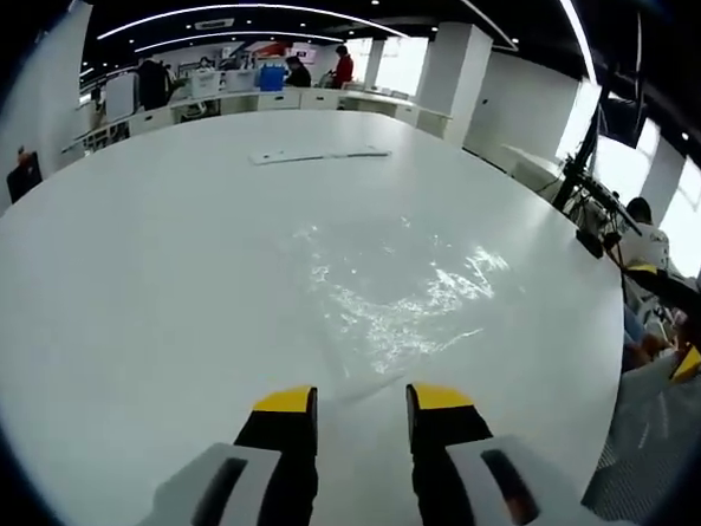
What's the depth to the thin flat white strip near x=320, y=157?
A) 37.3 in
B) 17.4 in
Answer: B
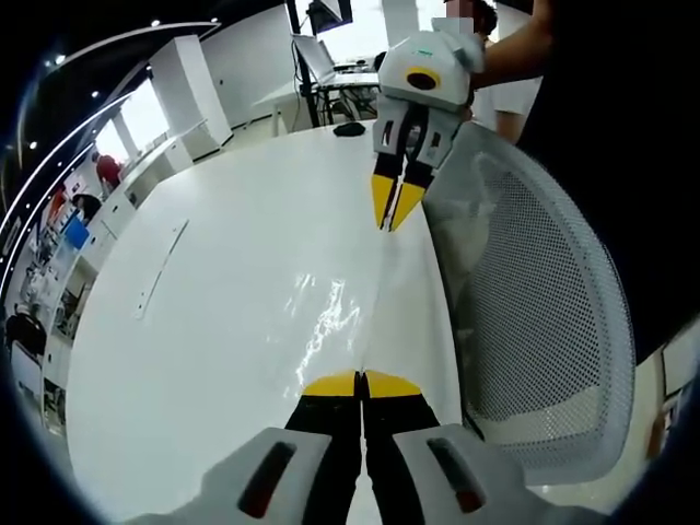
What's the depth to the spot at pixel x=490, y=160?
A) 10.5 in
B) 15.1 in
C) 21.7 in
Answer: A
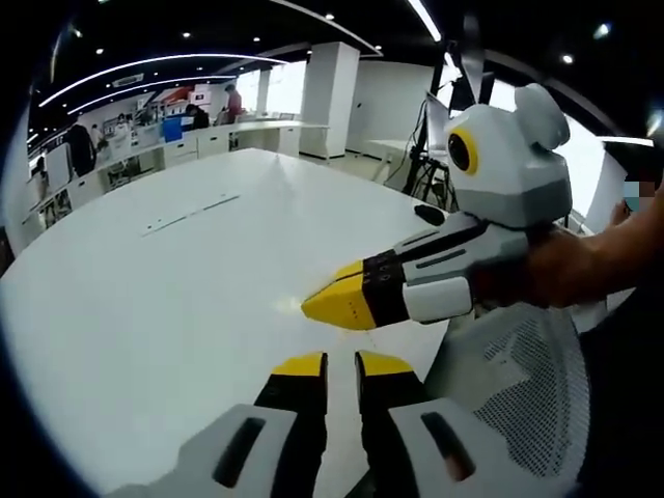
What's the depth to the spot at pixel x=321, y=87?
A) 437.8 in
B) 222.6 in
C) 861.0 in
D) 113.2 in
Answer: D
